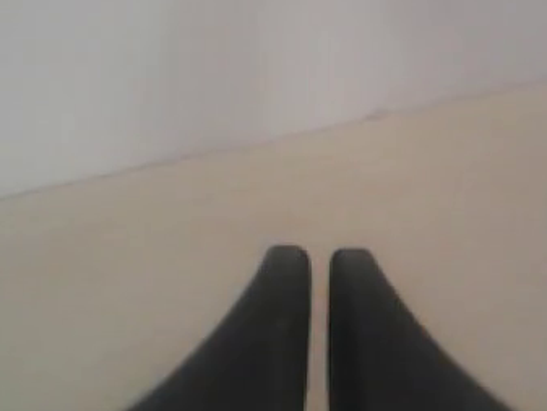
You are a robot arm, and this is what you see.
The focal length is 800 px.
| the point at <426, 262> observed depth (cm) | 51.2 |
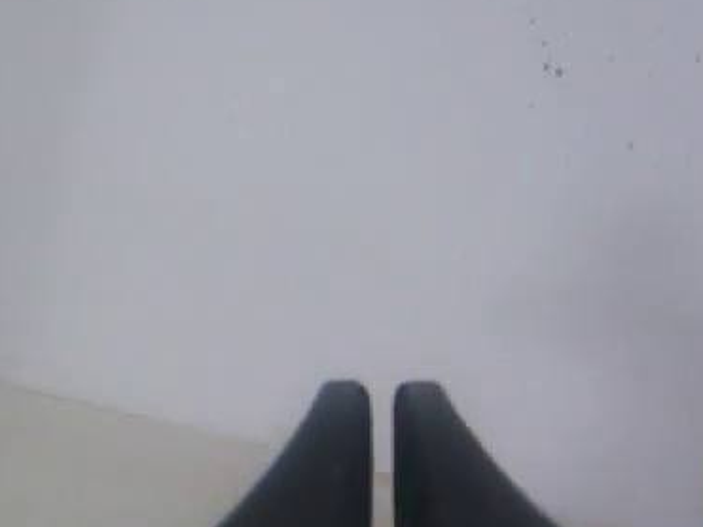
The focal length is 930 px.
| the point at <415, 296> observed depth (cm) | 64.1 |
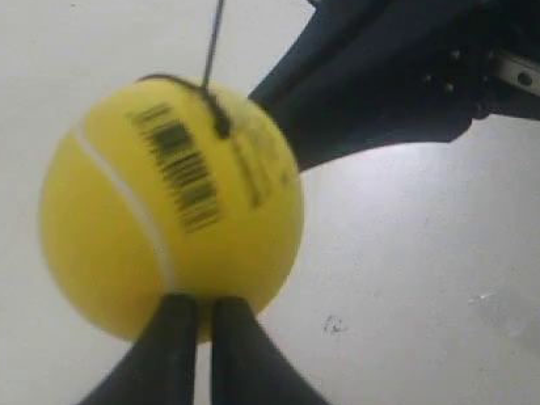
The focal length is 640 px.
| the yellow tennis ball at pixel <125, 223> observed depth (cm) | 11.8 |
